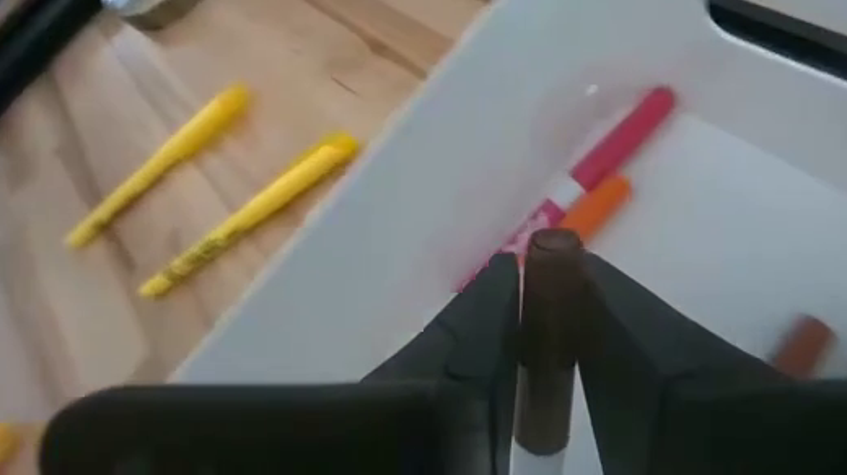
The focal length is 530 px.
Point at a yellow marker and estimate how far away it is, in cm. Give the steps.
Location: (225, 108)
Opposite edges: (72, 245), (245, 90)
Apparent size = sqrt((245 - 72)^2 + (245 - 90)^2) = 232 px
Actual size ≈ 13.3 cm
Depth = focal length * actual size / apparent size = 530 * 13.3 / 232 = 30.4 cm
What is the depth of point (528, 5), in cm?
16.5
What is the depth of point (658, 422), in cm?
6.3
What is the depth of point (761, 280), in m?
0.158
